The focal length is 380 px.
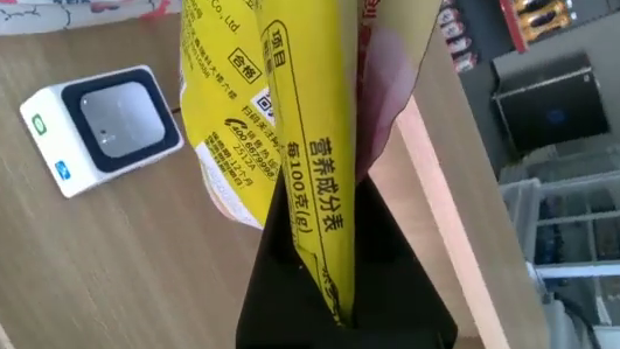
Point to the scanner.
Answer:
[103, 127]

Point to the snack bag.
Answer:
(266, 110)

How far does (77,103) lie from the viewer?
32.7cm

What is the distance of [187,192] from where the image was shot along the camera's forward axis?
0.427 meters

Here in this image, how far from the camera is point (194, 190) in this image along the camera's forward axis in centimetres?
43.6

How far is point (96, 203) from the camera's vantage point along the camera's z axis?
35.2cm

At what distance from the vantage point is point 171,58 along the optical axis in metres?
0.442

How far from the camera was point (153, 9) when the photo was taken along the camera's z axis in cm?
43.1
